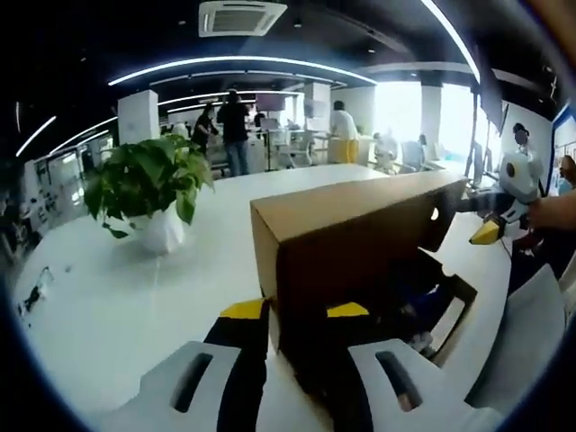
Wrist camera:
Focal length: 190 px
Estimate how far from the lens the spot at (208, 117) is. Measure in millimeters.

2283 millimeters.

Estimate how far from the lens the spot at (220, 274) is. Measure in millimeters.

370 millimeters.

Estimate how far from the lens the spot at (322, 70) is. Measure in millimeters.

4324 millimeters.

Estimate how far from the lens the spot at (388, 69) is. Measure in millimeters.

3464 millimeters.

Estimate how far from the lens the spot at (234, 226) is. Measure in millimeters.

549 millimeters.

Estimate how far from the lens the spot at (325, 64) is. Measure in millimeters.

3825 millimeters.

